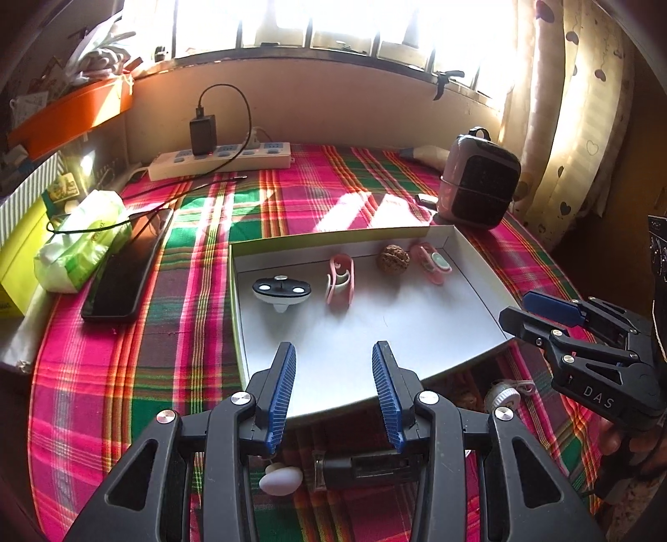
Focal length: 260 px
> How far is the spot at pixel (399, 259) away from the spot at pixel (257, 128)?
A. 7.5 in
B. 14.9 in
B.
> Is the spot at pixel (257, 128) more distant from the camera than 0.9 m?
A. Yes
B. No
B.
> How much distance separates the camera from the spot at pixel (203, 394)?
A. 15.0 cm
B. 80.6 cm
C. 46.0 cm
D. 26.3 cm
A.
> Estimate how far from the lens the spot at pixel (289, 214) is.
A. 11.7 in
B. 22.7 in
A.
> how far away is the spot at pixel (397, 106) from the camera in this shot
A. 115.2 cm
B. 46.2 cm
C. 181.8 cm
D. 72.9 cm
B.
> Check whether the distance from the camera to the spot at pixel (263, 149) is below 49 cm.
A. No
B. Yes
B.
